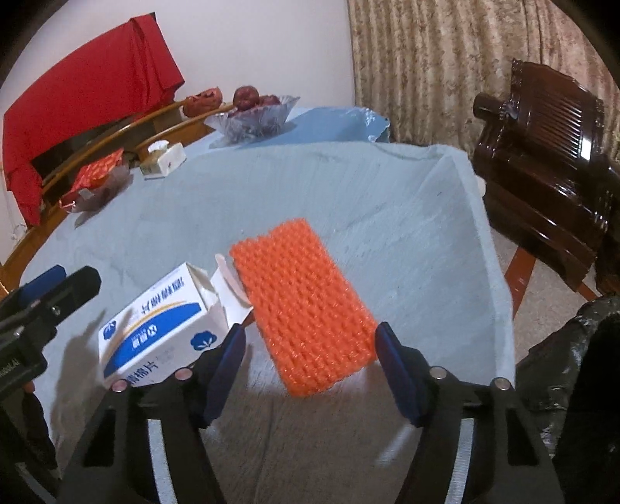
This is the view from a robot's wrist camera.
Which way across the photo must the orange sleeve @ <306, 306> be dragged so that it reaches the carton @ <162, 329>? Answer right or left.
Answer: Left.
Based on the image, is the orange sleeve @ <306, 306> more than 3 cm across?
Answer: Yes.
